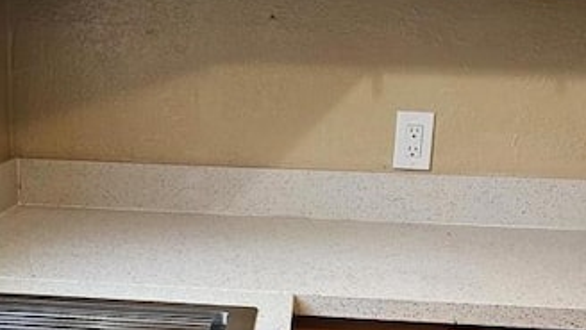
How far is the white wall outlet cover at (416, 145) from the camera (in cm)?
203.1
